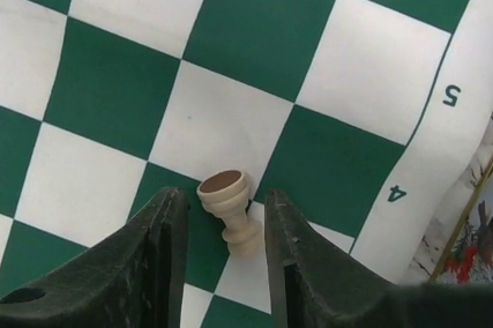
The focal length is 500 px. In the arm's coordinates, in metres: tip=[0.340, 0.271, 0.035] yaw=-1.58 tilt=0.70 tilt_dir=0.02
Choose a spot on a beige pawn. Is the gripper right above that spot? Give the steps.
Beige pawn: pixel (223, 189)
Spot straight below the gripper: (225, 191)
Offset right in the image ≈ -0.001 m
Offset up in the image ≈ 0.001 m
Image right, in the arm's axes = (cos(yaw), sin(yaw)) = (cos(-1.58), sin(-1.58)) = (-0.009, -1.000)
Image up, in the arm's axes = (-sin(yaw), cos(yaw)) = (1.000, -0.009)
Move = offset right × image right + offset up × image up = -0.001 × (-0.009, -1.000) + 0.001 × (1.000, -0.009) = (0.001, 0.001) m
Goal = tip + move = (0.340, 0.271) + (0.001, 0.001) = (0.341, 0.272) m
Distance to move = √(0.001² + 0.001²) = 0.001 m
Lined up (within 0.02 m)? 0.001 < 0.02, so yes
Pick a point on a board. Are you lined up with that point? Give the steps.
Board: pixel (60, 32)
Spot straight below the gripper: (225, 191)
Offset right in the image ≈ -0.052 m
Offset up in the image ≈ 0.050 m
Image right, in the arm's axes = (cos(yaw), sin(yaw)) = (cos(-1.58), sin(-1.58)) = (-0.009, -1.000)
Image up, in the arm's axes = (-sin(yaw), cos(yaw)) = (1.000, -0.009)
Move = offset right × image right + offset up × image up = -0.052 × (-0.009, -1.000) + 0.050 × (1.000, -0.009) = (0.050, 0.052) m
Goal = tip + move = (0.340, 0.271) + (0.050, 0.052) = (0.390, 0.323) m
Distance to move = √(0.050² + 0.052²) = 0.072 m
Lined up (within 0.02 m)? 0.072 ≥ 0.02, so no
